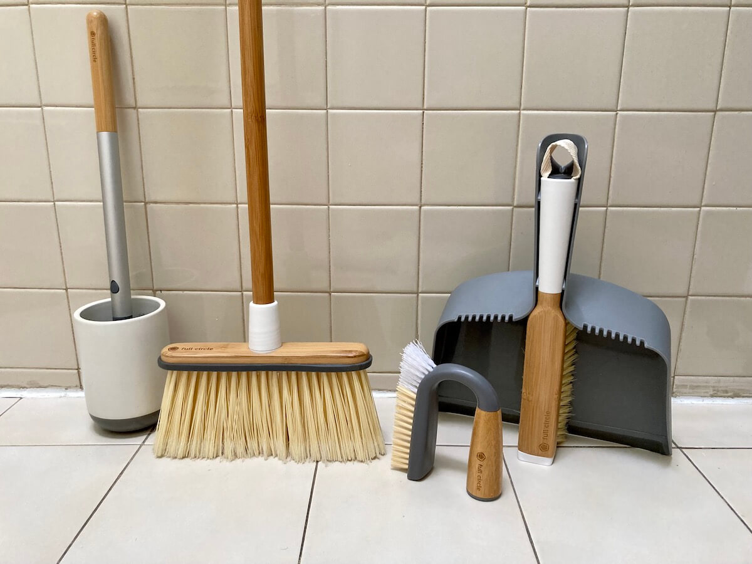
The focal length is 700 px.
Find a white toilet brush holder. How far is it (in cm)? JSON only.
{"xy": [123, 361], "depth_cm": 74.9}
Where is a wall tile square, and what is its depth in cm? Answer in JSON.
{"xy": [673, 57], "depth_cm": 76.1}
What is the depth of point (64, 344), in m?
0.86
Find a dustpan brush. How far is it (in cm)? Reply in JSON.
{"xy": [549, 322], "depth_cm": 69.7}
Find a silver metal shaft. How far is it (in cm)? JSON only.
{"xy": [114, 223], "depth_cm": 76.3}
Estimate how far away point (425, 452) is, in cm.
69.5
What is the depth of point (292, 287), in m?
0.84
